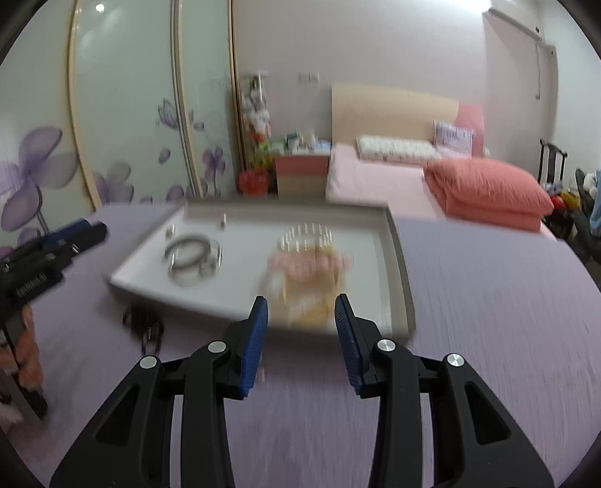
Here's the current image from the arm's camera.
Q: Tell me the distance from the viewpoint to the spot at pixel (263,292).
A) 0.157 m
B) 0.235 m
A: B
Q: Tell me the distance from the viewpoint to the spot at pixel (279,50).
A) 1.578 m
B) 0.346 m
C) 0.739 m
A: A
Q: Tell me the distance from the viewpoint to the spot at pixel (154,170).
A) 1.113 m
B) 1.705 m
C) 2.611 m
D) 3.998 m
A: A
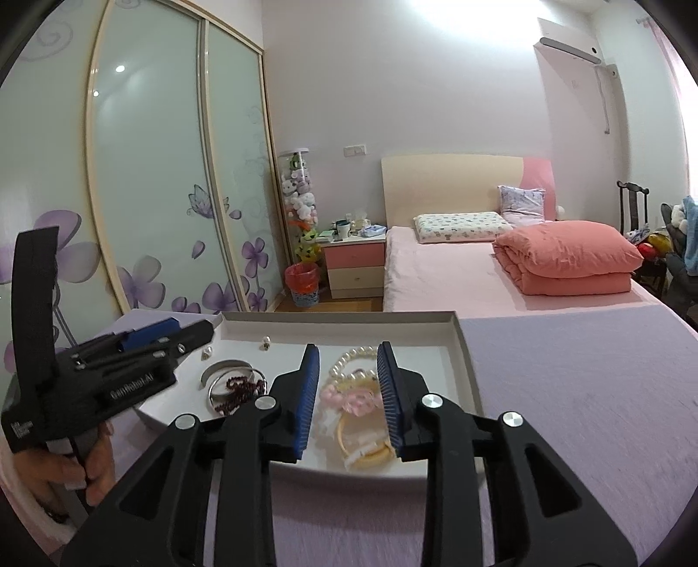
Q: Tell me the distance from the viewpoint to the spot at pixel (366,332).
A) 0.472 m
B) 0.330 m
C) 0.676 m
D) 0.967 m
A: B
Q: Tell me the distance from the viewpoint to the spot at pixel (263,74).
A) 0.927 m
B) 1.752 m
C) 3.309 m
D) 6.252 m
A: B
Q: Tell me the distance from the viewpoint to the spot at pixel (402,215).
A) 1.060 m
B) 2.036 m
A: B
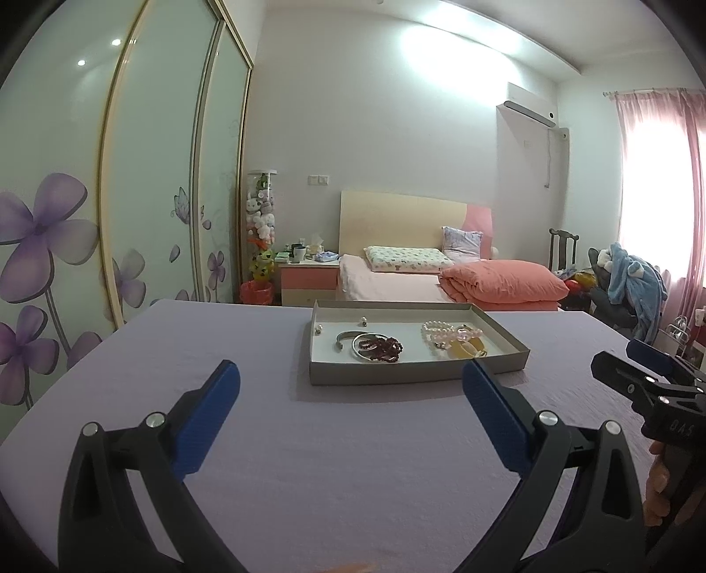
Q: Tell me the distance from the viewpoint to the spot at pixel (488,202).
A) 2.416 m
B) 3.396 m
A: A
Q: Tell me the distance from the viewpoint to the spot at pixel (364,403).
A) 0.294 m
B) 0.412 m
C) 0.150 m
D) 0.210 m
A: A
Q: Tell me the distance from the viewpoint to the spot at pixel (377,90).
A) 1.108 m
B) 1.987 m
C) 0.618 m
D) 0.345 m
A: B
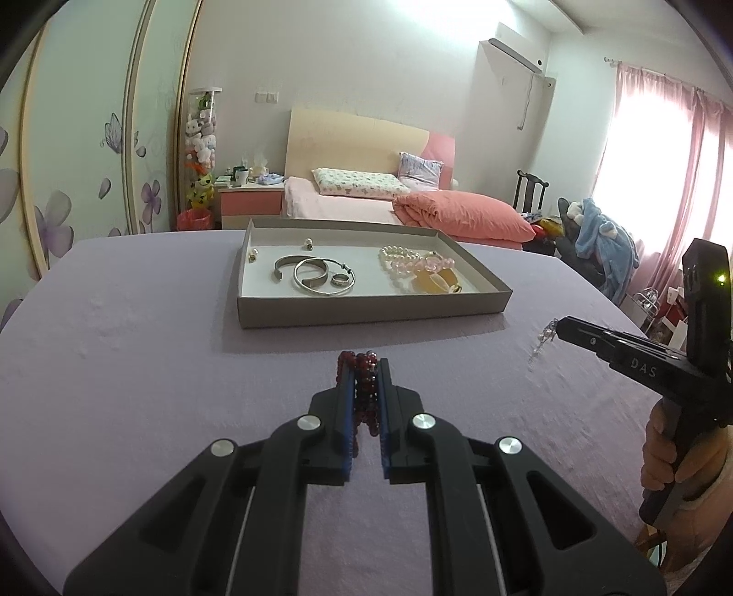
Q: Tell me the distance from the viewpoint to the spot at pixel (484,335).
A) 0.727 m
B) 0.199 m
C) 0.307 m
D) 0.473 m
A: C
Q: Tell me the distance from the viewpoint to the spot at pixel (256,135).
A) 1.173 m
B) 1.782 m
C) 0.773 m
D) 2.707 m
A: B
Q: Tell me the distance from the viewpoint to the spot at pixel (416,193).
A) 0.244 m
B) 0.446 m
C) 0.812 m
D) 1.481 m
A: D
